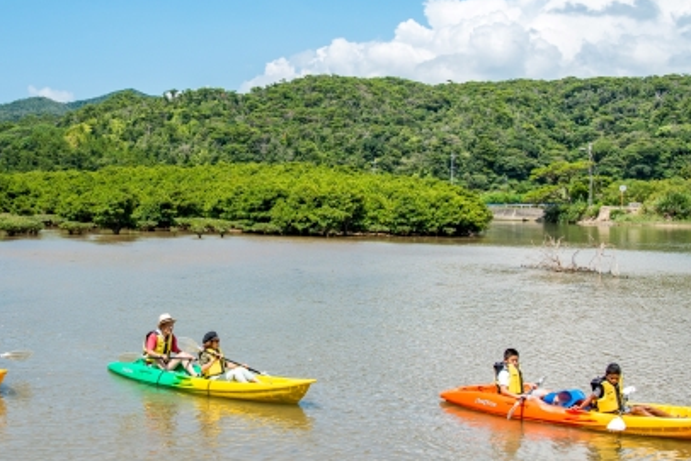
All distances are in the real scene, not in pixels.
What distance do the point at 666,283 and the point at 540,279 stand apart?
4625 mm

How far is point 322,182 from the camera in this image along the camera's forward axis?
69515 mm

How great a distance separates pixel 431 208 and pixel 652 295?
32325mm

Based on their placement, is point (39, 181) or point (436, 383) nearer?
point (436, 383)

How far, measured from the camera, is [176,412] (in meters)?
15.6

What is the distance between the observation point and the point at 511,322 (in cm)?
2600

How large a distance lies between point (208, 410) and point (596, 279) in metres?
24.8

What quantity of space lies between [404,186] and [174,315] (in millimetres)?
44882

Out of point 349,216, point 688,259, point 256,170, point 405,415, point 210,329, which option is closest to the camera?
point 405,415

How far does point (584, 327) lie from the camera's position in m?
25.5

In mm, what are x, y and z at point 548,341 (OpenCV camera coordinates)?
(4947, 2708, 23254)

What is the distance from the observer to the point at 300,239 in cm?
6038

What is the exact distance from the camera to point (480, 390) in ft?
52.6

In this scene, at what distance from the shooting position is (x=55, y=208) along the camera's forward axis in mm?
66374

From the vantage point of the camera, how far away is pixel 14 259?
41193 mm

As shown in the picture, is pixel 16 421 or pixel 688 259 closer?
pixel 16 421

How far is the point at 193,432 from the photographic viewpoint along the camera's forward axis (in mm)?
14431

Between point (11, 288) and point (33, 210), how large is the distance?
37.9 meters

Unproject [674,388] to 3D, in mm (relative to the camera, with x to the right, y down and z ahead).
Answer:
(6344, 3062, 18687)

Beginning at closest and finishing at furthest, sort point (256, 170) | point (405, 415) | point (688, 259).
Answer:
point (405, 415), point (688, 259), point (256, 170)

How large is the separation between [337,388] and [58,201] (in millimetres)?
53812

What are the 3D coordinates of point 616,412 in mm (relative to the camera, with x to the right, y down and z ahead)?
(4224, 2852, 15022)

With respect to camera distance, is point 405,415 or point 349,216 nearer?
point 405,415
